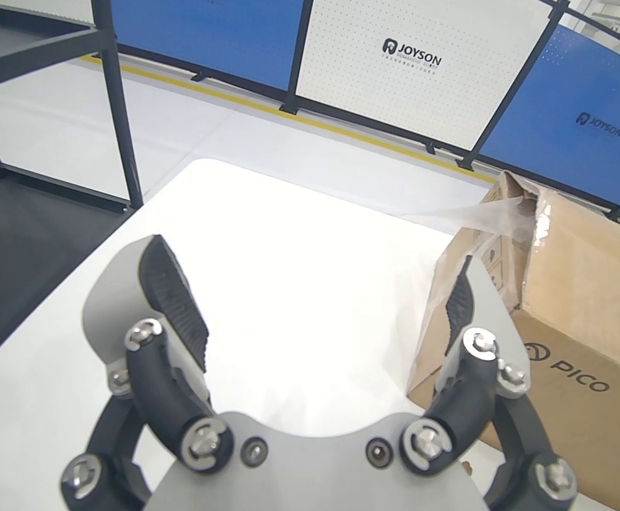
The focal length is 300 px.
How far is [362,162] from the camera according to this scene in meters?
1.99

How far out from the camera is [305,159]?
1.84 meters

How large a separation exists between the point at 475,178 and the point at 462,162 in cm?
18.7

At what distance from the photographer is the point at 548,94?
191.4 centimetres

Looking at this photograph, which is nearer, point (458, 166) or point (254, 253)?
point (254, 253)

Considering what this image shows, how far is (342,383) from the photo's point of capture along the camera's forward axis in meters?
0.29

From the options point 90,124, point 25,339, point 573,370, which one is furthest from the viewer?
point 90,124

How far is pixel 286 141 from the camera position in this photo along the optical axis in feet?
6.36

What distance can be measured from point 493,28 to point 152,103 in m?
2.24

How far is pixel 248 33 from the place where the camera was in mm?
1924

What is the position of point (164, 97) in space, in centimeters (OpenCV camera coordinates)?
(-98.9, -107.1, 194.5)

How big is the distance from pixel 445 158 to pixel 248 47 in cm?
172.7

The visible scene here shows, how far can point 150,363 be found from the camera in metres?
0.07

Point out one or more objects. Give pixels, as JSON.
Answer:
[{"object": "box", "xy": [595, 302]}]

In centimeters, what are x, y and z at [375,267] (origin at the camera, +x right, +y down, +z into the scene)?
(9.3, 1.6, 41.5)

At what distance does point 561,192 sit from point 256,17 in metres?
2.77

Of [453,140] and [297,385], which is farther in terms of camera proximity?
[453,140]

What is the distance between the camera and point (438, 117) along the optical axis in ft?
7.07
